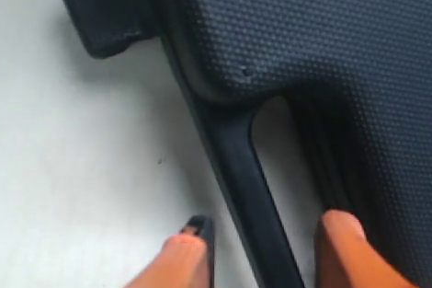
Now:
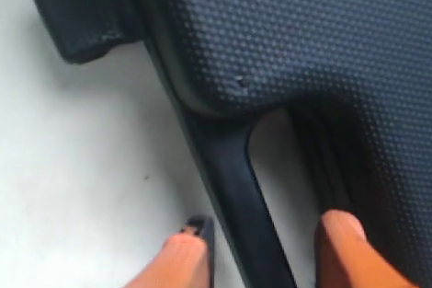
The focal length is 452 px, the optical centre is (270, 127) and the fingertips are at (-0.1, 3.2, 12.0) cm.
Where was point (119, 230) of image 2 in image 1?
[134, 212]
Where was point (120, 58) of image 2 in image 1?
[139, 53]
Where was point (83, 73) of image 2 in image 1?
[105, 68]
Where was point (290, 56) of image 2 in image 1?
[288, 48]
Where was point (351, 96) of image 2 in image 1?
[341, 84]
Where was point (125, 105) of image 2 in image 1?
[141, 97]
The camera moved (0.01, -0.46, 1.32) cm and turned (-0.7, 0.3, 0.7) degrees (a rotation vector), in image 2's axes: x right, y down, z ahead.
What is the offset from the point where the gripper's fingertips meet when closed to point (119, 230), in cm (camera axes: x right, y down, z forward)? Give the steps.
Same point in image 1: (134, 212)
Lens distortion: small
With the camera's turn undone = (134, 212) rotated by (0.7, -0.3, -0.7) degrees = (133, 208)
Parallax in y = 208 - 230 = -22 px
Pixels from centre = 208 - 127 = 81 px
Depth = (focal length * move down - pixels from centre * move ahead) / parallax = (452 * (-0.46) - 81 * 1.32) / (-22) = (-207.92 - 106.92) / (-22) = -314.84 / (-22) = 14.3 cm
Right of the camera = (x - centre x) * depth / focal length = (119 - 270) * 14.3 / 452 = -4.8 cm
Down from the camera = (y - centre y) * depth / focal length = (230 - 127) * 14.3 / 452 = 3.3 cm
Offset = (right, down, depth) - fingertips = (-4.8, 3.3, 14.3) - (-0.1, 3.2, 12.0) = (-4.7, 0.1, 2.3) cm
Between the fingers? no
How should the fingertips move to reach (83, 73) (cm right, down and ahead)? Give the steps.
Same point in image 1: (105, 68)
Lens distortion: small
With the camera's turn undone = (105, 68) rotated by (0.7, -0.3, -0.7) degrees = (101, 64)
Parallax in x = 101 - 83 = 18 px
Pixels from centre = 101 - 270 = -169 px
Depth = (focal length * move right - pixels from centre * move ahead) / parallax = (452 * 0.01 - (-169) * 1.32) / 18 = (4.52 - (-223.08)) / 18 = 227.6 / 18 = 12.6 cm
Right of the camera = (x - centre x) * depth / focal length = (83 - 270) * 12.6 / 452 = -5.2 cm
Down from the camera = (y - centre y) * depth / focal length = (73 - 127) * 12.6 / 452 = -1.5 cm
Offset = (right, down, depth) - fingertips = (-5.2, -1.5, 12.6) - (-0.1, 3.2, 12.0) = (-5.1, -4.7, 0.6) cm
Between the fingers? no
